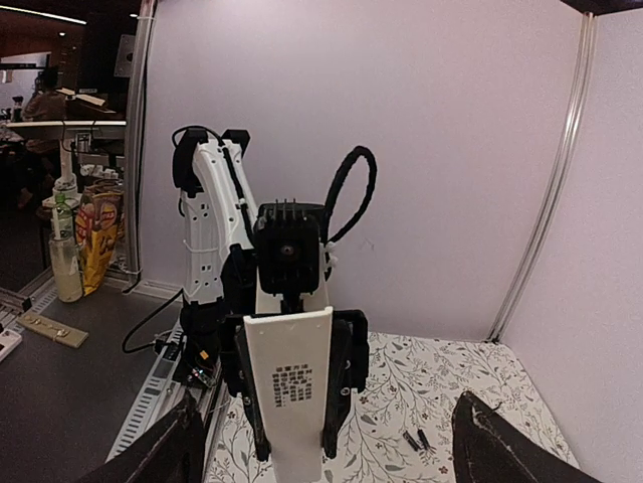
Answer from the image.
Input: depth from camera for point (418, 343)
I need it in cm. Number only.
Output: 81.3
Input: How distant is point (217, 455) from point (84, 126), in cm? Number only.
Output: 83.8
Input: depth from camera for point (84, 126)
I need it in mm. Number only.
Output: 726
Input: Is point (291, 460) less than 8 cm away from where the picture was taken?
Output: Nope
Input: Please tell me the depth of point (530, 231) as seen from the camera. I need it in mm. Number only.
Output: 801
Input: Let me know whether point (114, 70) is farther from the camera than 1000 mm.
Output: Nope
